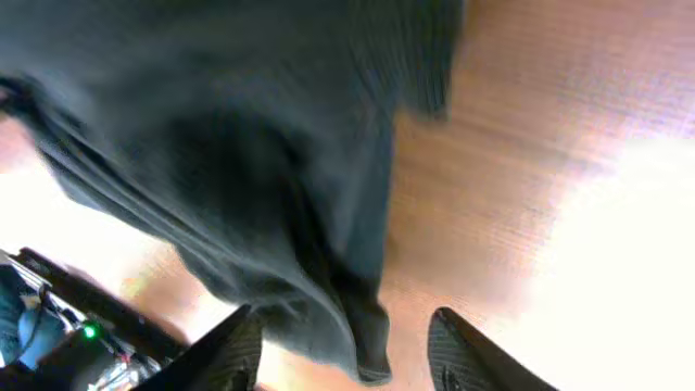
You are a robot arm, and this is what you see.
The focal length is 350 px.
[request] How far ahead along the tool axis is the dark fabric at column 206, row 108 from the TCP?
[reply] Roughly 0.083 m ahead of the tips.
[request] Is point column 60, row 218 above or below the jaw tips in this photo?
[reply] In the photo, point column 60, row 218 is above the jaw tips.
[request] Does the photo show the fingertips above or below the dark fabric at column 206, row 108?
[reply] In the photo, the fingertips are below the dark fabric at column 206, row 108.
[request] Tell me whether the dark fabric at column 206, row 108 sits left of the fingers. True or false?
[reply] True
